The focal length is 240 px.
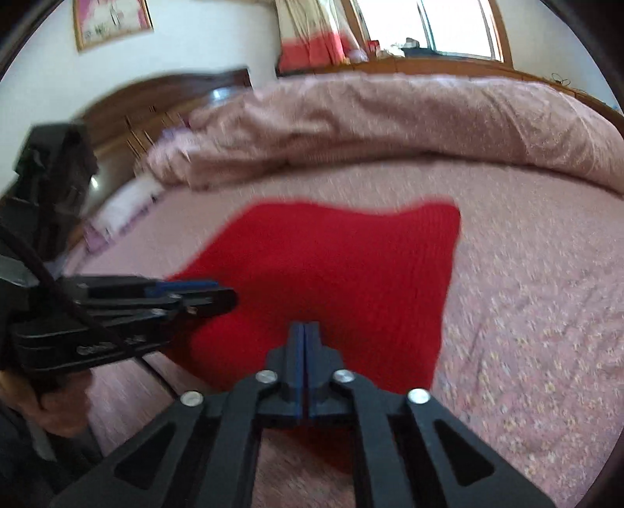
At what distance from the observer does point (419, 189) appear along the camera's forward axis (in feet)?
1.081

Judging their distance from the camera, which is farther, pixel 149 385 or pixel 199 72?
pixel 199 72

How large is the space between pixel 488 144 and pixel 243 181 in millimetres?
537

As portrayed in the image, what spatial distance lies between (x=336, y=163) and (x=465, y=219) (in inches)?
11.29

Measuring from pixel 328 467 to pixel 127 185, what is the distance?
3.990 ft

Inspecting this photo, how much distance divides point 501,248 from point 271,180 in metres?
0.443

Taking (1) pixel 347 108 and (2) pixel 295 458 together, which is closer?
(2) pixel 295 458

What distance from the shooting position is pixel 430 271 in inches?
4.73

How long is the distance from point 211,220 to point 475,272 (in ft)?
1.448

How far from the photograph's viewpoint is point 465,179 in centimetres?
32.1

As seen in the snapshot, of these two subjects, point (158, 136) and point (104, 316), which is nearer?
point (104, 316)

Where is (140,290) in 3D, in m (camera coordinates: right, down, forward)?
(-0.120, 0.024, 0.134)

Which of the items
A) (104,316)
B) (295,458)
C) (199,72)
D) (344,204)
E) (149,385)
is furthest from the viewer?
(199,72)

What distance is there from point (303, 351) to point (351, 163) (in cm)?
43.5

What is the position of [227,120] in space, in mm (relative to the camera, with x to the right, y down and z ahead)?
(-216, -354, 532)

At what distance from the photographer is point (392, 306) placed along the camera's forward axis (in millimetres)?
106

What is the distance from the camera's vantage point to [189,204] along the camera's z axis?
1.805 ft

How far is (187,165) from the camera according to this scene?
0.667 metres

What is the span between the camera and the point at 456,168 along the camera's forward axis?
1.153 ft

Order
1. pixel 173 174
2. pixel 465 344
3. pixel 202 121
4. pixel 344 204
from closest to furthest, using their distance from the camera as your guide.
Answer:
pixel 465 344
pixel 344 204
pixel 173 174
pixel 202 121

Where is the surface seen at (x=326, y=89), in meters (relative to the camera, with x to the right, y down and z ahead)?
(0.032, -0.321, 0.385)

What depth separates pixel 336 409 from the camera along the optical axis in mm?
59

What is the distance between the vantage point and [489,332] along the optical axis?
146mm
